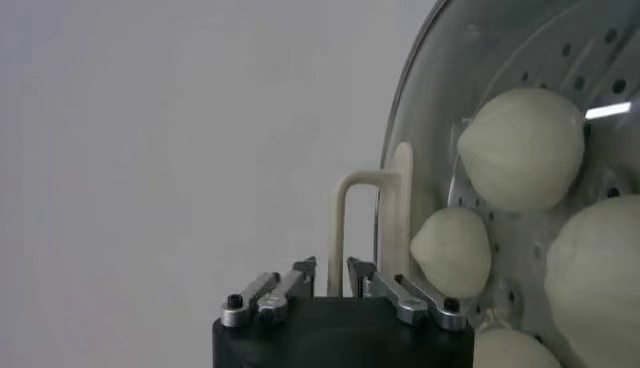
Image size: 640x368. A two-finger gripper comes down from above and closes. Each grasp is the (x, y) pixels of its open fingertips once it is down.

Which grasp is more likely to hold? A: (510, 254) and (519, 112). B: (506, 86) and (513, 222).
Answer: B

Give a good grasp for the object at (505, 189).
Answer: [[496, 211], [550, 82]]

